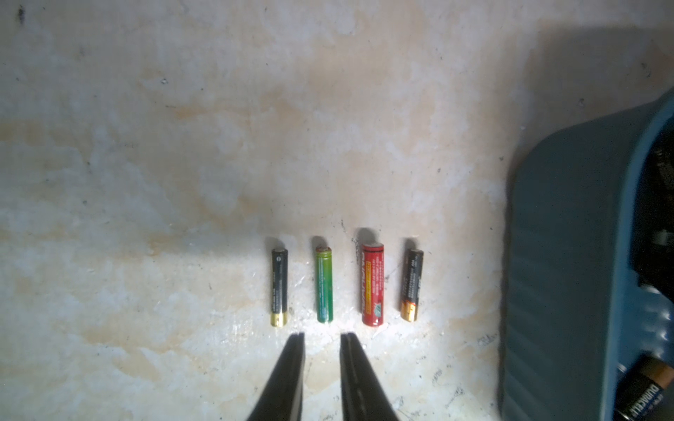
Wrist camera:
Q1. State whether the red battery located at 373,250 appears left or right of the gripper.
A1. Easy: right.

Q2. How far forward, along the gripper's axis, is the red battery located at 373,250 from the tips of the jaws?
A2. Roughly 52 mm ahead of the tips.

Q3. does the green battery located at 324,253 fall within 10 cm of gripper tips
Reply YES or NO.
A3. YES

